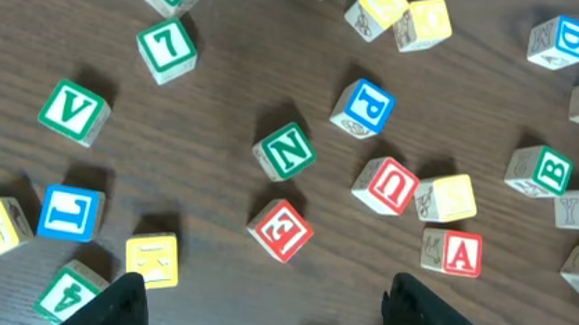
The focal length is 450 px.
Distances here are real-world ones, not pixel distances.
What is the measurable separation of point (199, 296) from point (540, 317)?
27.1cm

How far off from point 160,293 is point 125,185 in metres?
0.08

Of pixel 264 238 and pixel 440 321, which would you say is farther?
pixel 264 238

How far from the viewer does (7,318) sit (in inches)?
10.84

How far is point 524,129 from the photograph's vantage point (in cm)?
38.5

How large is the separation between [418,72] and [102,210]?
0.26 meters

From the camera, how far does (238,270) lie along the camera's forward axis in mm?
315

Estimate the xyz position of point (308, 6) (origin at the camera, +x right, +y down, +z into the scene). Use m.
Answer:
(0.015, -0.121, 0.345)

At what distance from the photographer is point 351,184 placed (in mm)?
342

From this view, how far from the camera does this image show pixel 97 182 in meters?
0.29

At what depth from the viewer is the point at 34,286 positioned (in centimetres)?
28.1

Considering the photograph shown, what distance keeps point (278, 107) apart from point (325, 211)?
8.4 cm

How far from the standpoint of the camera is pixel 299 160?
0.30 meters

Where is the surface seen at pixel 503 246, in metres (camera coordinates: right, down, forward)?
(0.169, 0.066, 0.371)

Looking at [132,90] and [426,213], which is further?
[426,213]

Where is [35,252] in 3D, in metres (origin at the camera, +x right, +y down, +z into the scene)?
(-0.163, 0.058, 0.282)

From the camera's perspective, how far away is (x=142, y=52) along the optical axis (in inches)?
11.42

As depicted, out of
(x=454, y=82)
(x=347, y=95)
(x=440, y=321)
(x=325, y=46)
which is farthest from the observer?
(x=454, y=82)

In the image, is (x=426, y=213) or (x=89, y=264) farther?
(x=426, y=213)

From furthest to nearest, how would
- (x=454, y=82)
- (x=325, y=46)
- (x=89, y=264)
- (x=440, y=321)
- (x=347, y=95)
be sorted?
(x=454, y=82)
(x=325, y=46)
(x=347, y=95)
(x=89, y=264)
(x=440, y=321)

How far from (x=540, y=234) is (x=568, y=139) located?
3.39 inches

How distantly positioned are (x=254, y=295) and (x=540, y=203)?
9.72 inches

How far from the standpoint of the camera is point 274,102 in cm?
33.1
